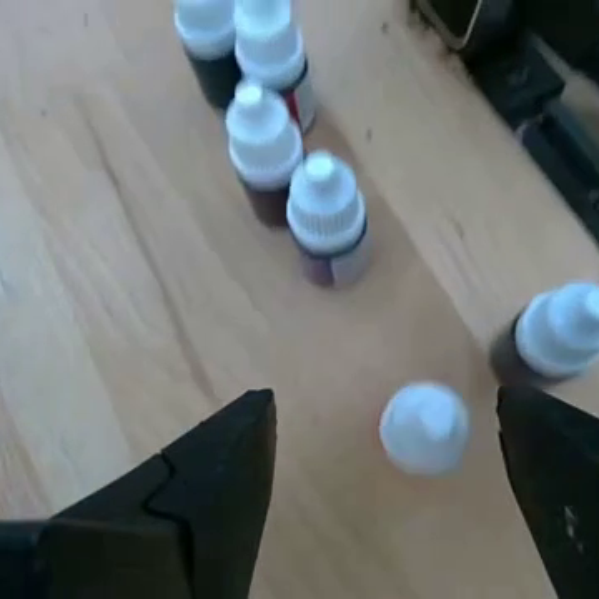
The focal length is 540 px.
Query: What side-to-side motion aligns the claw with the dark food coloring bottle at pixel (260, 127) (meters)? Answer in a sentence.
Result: The side-to-side move that centers the gripper on the dark food coloring bottle at pixel (260, 127) is 0.026 m left.
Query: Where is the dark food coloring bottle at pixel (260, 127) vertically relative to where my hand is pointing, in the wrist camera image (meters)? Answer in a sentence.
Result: Looking through the wrist camera, the vertical separation between the gripper's forward line and the dark food coloring bottle at pixel (260, 127) is 0.052 m up.
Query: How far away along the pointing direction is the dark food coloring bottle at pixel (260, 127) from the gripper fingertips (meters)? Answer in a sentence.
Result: The approach-axis offset between the TCP and the dark food coloring bottle at pixel (260, 127) is 0.026 m.
